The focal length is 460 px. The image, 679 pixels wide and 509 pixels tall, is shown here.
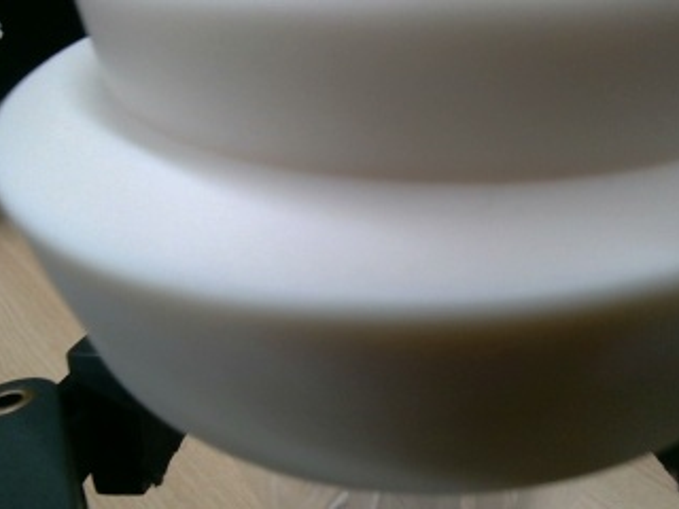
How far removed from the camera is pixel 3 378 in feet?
0.793

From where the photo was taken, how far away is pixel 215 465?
0.190 metres

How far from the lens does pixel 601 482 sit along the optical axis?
0.537ft

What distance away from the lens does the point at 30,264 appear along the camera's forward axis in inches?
12.35

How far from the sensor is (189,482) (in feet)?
0.610

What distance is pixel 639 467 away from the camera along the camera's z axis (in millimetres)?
165

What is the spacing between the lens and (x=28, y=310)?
0.279m

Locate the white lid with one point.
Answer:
(408, 266)

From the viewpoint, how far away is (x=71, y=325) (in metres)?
0.265
